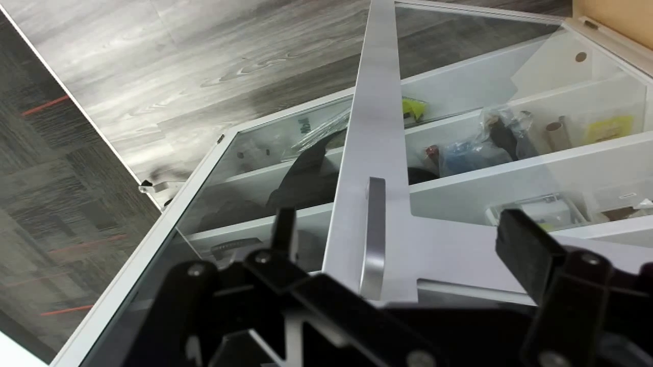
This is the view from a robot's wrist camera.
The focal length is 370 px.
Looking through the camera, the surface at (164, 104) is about 1.55 m away.
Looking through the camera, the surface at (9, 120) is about 1.70 m away.
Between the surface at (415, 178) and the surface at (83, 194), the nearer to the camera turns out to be the surface at (415, 178).
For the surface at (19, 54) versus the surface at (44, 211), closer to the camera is the surface at (19, 54).
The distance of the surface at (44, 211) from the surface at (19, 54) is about 0.93 m.
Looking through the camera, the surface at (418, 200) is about 0.80 m away.
